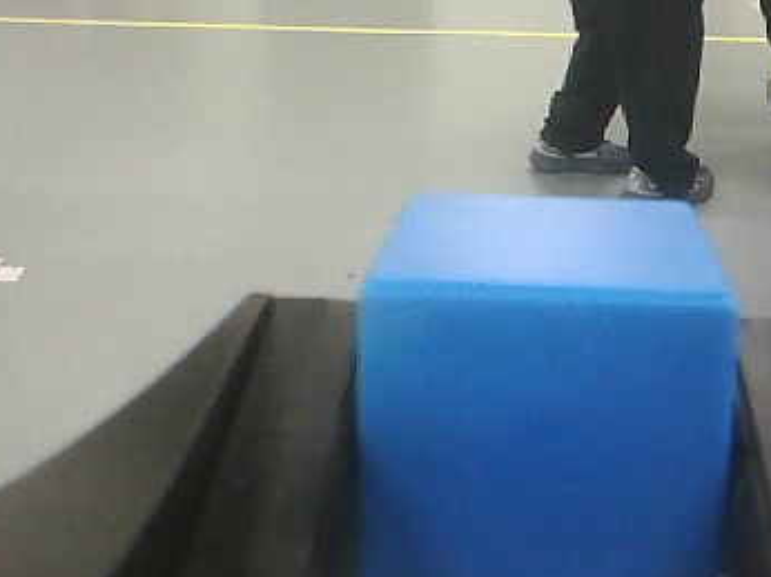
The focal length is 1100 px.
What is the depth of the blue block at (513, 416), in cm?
9.8
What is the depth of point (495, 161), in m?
2.890
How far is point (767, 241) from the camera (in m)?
2.538
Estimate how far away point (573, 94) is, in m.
2.742
